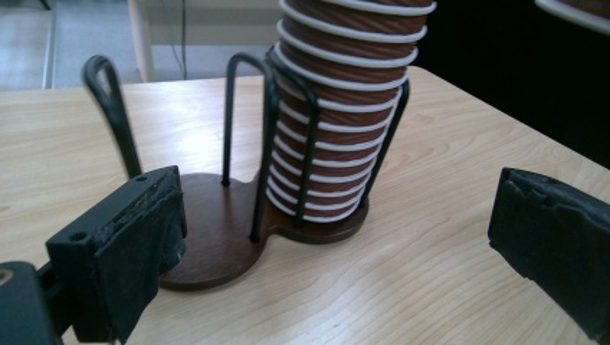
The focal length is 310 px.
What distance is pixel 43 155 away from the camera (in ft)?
0.905

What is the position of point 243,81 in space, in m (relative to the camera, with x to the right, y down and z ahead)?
(-0.089, -0.135, 0.466)

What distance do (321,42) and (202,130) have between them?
0.729 ft

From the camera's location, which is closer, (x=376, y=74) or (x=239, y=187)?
(x=376, y=74)

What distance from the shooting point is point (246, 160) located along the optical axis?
1.051ft

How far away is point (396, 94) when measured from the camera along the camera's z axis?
0.199m

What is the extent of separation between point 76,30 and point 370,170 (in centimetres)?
266.0

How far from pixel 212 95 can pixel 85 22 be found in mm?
2584

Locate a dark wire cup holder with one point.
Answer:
[216, 237]

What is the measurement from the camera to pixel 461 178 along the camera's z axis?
36.2cm

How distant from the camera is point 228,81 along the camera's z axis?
21.8cm

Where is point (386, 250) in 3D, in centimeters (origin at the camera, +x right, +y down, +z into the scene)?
(6.9, 6.6, 25.8)

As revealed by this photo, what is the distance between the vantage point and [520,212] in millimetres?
79

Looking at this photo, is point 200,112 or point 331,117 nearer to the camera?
point 331,117

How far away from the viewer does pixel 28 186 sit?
0.809 feet

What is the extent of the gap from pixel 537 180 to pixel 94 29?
2.809m

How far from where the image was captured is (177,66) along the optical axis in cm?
174.8

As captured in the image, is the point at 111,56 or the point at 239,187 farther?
the point at 111,56
